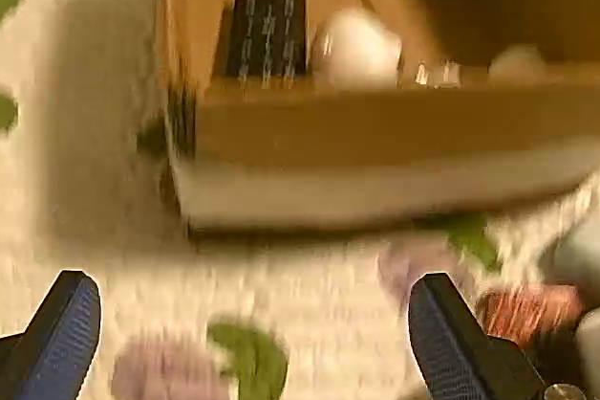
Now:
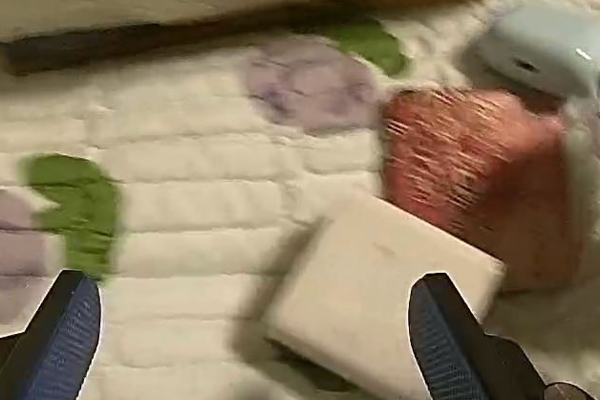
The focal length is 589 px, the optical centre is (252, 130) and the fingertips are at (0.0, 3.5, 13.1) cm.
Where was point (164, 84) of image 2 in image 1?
[319, 268]
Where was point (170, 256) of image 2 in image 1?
out of view
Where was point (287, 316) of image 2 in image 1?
out of view
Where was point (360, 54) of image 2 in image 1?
[466, 250]
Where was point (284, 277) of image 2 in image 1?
out of view
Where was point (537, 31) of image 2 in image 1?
[597, 244]
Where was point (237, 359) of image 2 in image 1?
out of view
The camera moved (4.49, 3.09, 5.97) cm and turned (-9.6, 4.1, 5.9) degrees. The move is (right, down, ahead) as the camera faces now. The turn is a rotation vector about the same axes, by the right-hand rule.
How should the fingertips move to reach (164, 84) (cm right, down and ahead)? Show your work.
In image 1: (319, 268)
Lens distortion: small
Without the rotation = (319, 268) rotated by (9.6, -4.1, -5.9) degrees = (284, 161)
Parallax in x = 284 - 164 = 120 px
Pixels from centre = 284 - 252 = 32 px
Depth = (focal length × move right - pixels from centre × move ahead) / parallax = (589 × 4.49 - 32 × 5.97) / 120 = (2644.61 - 191.04) / 120 = 2453.57 / 120 = 20.4 cm
Right of the camera = (x - centre x) × depth / focal length = (164 - 252) × 20.4 / 589 = -3.0 cm
Down from the camera = (y - centre y) × depth / focal length = (84 - 130) × 20.4 / 589 = -1.6 cm
From the fingertips = (right, down, depth) - fingertips = (-3.0, -1.6, 20.4) - (0.0, 3.5, 13.1) = (-3.0, -5.1, 7.3) cm
Between the fingers? no
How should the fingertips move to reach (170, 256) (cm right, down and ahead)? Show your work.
In image 1: out of view, so can't triangulate
Depth by eye ≈ 17.3 cm
Right of the camera = (x - centre x) × depth / focal length = (170 - 252) × 17.3 / 589 = -2.4 cm
Down from the camera = (y - centre y) × depth / focal length = (256 - 130) × 17.3 / 589 = 3.7 cm
From the fingertips = (right, down, depth) - fingertips = (-2.4, 3.7, 17.3) - (0.0, 3.5, 13.1) = (-2.4, 0.2, 4.2) cm
Between the fingers? no
